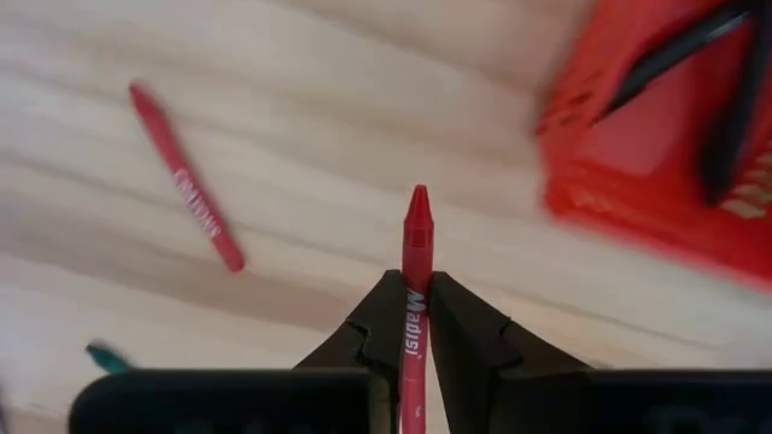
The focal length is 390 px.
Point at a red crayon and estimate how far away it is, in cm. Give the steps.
Position in the image: (199, 204)
Opposite edges: (133, 84), (237, 270)
Apparent size = √((237 − 133)² + (270 − 84)²) = 213 px
Real size ≈ 8.9 cm
Distance from the camera = focal length × real size / apparent size = 390 × 8.9 / 213 = 16.3 cm
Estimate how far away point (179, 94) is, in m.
0.157
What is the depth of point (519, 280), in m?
0.193
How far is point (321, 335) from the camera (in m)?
0.206
